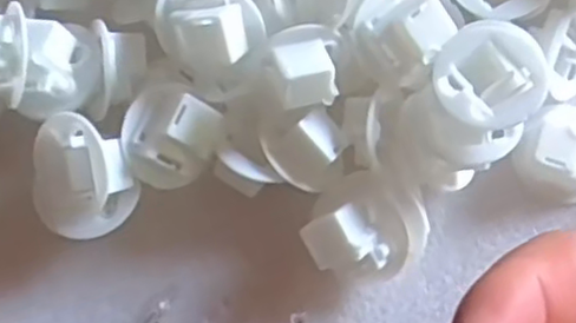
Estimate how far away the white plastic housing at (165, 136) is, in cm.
23.8
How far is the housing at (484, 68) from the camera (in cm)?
23.3
